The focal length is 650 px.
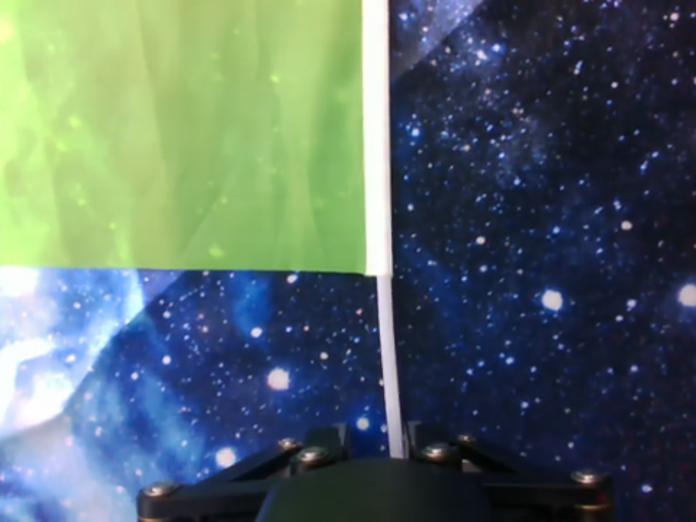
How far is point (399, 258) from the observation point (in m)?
0.259

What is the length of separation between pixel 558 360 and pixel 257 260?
0.415ft

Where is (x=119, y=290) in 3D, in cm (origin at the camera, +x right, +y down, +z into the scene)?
(-9.0, 1.2, 26.5)

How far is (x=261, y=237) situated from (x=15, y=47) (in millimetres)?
118

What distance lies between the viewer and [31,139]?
26.3cm

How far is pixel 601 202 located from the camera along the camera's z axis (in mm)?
251

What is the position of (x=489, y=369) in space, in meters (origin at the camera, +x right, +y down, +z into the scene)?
(0.057, 0.043, 0.260)

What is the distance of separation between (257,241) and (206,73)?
6.7cm

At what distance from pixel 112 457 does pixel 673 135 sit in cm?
25.5

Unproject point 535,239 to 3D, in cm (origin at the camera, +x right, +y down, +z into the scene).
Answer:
(7.4, -0.8, 25.4)

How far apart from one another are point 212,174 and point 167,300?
5.3 centimetres

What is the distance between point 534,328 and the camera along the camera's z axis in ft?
0.844

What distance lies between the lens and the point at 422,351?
0.261 m

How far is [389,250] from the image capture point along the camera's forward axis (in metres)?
0.258

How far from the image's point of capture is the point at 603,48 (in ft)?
0.807

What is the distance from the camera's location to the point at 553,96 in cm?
24.9

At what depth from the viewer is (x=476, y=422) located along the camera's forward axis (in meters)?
0.261

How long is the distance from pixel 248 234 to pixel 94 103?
77mm
